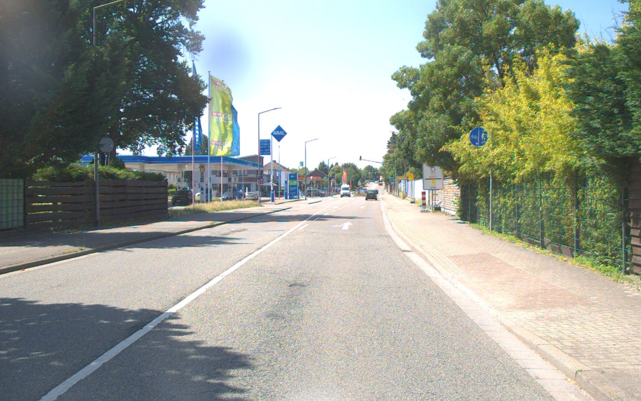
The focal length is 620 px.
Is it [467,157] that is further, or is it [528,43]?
[528,43]

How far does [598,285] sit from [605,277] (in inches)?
24.9

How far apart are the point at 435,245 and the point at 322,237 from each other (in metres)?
5.35

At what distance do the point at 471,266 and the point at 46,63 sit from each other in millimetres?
13089

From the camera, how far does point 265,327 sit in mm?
7279

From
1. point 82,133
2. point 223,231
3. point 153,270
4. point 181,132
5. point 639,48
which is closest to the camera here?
point 639,48

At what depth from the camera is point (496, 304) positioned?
8.61 m

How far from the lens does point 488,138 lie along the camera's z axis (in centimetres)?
1936

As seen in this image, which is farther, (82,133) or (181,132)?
(181,132)

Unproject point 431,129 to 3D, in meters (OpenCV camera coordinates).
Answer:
(4.57, -2.80, 25.51)

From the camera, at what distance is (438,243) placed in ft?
54.3

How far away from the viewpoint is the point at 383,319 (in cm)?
751

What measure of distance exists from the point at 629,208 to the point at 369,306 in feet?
16.2

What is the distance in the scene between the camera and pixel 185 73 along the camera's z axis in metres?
35.1

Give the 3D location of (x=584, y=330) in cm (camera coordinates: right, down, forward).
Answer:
(283, 133, 666)

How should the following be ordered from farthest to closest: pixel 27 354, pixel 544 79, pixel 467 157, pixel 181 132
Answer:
1. pixel 181 132
2. pixel 467 157
3. pixel 544 79
4. pixel 27 354

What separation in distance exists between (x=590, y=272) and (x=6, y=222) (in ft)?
52.8

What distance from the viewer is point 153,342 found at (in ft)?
21.4

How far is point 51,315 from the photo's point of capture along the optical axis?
26.7 ft

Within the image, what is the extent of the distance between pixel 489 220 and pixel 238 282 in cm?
1422

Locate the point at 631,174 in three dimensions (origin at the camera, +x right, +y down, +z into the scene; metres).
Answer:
(5.05, -0.41, 9.98)

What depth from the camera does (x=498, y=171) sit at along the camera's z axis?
62.4 feet

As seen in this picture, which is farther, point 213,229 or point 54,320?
point 213,229
